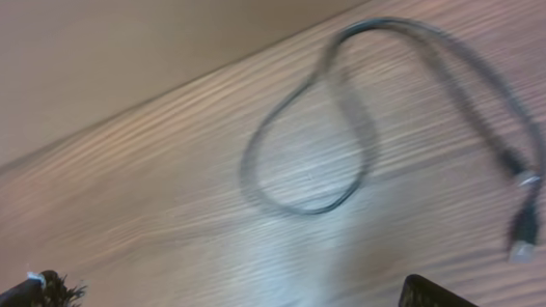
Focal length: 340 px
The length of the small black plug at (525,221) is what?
4.6 cm
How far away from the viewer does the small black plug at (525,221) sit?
26.2 cm
